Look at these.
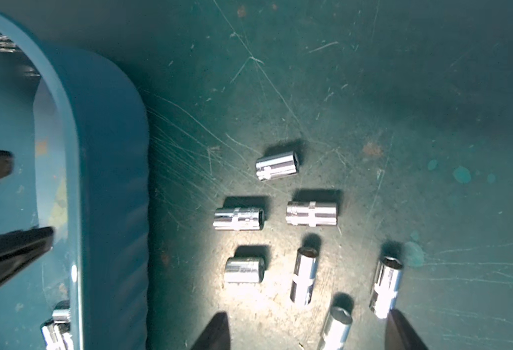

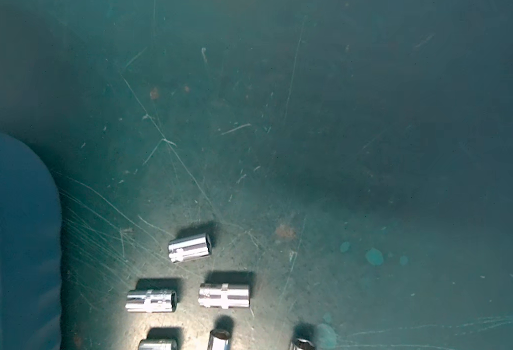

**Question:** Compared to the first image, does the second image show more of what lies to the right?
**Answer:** yes

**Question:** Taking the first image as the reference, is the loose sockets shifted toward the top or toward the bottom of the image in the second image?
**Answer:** toward the bottom

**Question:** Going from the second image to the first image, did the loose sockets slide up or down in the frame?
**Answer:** up

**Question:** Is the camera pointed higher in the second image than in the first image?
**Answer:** yes

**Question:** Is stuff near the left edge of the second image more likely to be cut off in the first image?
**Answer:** no

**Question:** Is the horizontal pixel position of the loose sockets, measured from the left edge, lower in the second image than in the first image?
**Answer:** yes

